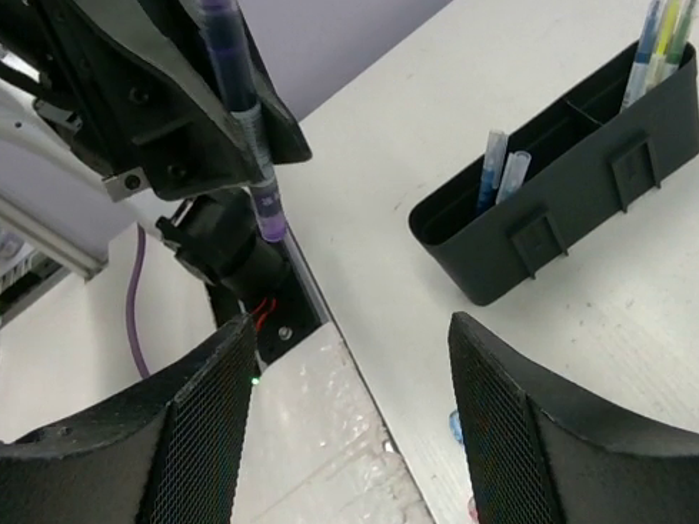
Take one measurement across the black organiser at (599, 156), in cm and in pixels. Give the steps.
Real size ≈ 22.6 cm
Opposite edges: (442, 266), (695, 79)
Apparent size = √((695 - 442)² + (266 - 79)²) = 315 px
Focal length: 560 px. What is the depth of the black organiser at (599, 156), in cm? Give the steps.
Distance = focal length · real size / apparent size = 560 · 22.6 / 315 = 40.2 cm
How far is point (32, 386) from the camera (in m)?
0.74
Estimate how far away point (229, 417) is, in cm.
11.5
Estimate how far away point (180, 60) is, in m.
0.17
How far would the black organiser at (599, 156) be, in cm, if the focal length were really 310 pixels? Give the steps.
Distance = focal length · real size / apparent size = 310 · 22.6 / 315 = 22.2 cm
